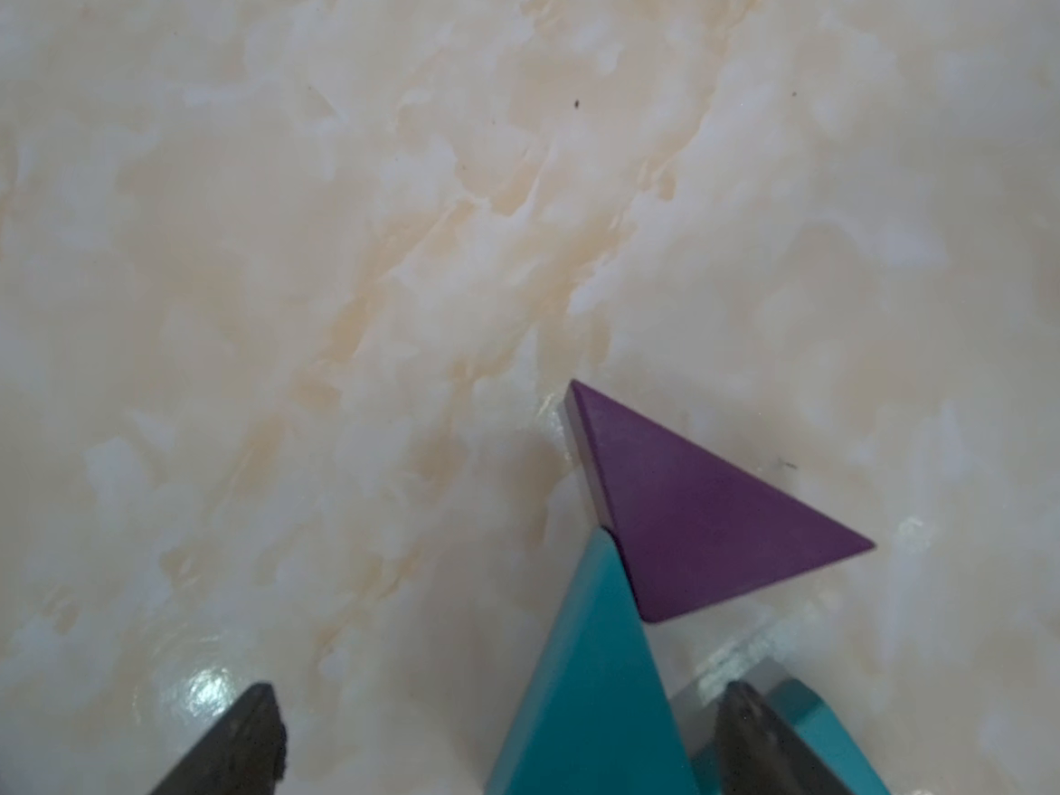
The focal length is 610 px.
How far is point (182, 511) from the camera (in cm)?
13.8
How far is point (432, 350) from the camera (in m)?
0.14
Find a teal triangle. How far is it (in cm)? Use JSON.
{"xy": [592, 772], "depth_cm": 9.9}
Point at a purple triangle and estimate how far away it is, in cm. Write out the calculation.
Position in the image: (713, 535)
Endpoints: (640, 615), (725, 460)
Apparent size = sqrt((725 - 640)**2 + (615 - 460)**2) = 177 px
Real size ~ 2.9 cm
Distance from the camera = focal length * real size / apparent size = 610 * 2.9 / 177 = 10.0 cm
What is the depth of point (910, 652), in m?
0.13
